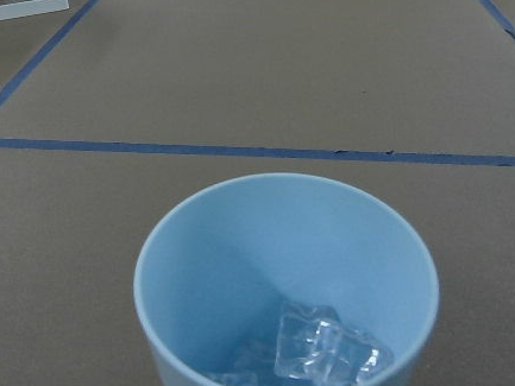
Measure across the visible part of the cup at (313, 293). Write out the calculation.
Physical size ~ 7.5 cm
Opposite edges: (134, 293), (438, 293)
Size in pixels = 438 - 134 = 304 px
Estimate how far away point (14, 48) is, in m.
0.47
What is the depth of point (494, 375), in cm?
20.9
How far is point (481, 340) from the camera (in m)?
0.22
